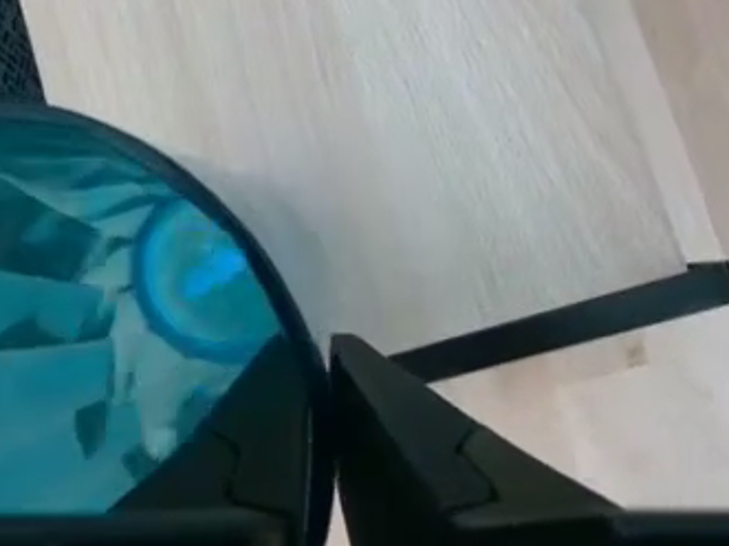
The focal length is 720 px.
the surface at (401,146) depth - 24.4 cm
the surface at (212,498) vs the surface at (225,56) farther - The surface at (225,56)
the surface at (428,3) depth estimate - 24.3 cm
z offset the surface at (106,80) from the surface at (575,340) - 5.5 cm
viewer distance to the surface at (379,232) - 24.5 cm
